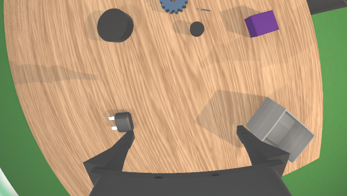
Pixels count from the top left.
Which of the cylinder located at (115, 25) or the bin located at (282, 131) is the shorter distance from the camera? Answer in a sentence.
In the depth comparison of the cylinder located at (115, 25) and the bin located at (282, 131), the closer one is the cylinder.
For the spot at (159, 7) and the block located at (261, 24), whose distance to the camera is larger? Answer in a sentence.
Between the spot at (159, 7) and the block located at (261, 24), the greater distance from the camera belongs to the spot at (159, 7).
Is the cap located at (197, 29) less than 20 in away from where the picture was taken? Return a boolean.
true
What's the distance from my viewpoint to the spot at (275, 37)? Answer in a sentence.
In camera coordinates, the spot at (275, 37) has a depth of 262 mm.
